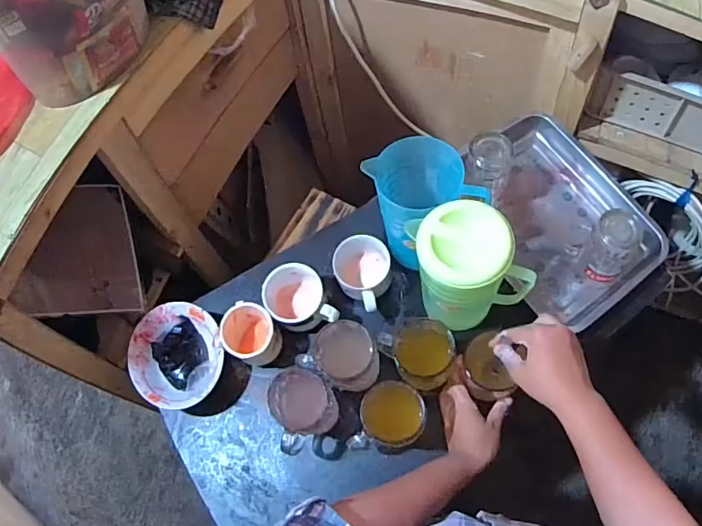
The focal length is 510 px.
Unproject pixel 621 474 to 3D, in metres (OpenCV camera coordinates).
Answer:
(0.244, 0.212, 0.409)

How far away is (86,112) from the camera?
59.3cm

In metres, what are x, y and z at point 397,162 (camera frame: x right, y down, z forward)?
(0.060, -0.131, 0.661)

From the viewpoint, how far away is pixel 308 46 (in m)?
1.012

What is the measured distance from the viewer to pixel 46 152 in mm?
570

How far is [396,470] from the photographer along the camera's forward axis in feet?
2.210

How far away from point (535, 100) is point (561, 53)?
0.142 m

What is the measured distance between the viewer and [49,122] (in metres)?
0.577

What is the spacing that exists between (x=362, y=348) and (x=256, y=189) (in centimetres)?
57.3

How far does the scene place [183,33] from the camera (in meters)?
0.672

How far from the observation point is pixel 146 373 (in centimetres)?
72.1

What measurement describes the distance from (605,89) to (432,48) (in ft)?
1.115

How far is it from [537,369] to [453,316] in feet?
0.548

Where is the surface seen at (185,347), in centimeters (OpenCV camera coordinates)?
(-25.4, 13.1, 74.4)

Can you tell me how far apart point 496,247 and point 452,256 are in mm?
49

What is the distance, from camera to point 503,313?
700mm

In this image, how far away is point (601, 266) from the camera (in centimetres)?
67.3
